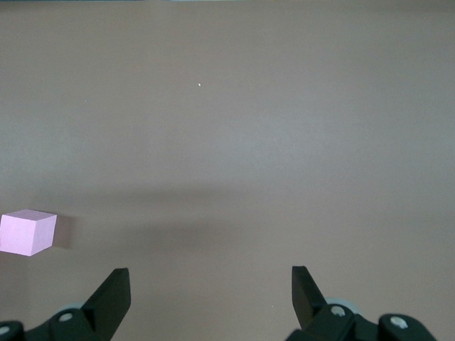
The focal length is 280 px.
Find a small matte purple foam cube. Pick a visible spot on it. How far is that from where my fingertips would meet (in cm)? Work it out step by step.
Where the fingertips would meet: at (210, 271), depth: about 16.4 cm
Small matte purple foam cube: at (25, 229), depth: about 47.1 cm
Forward = object depth - fingertip depth = 47.1 - 16.4 = 30.7 cm
Right of the fingertips: about -34.1 cm
Down from the fingertips: about 4.0 cm
Straight-line distance = sqrt(forward^2 + right^2 + down^2) = sqrt(30.7^2 + (-34.1)^2 + 4.0^2) = 46.1 cm
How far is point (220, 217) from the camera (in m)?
0.530
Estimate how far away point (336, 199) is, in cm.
53.0
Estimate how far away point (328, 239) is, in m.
0.533
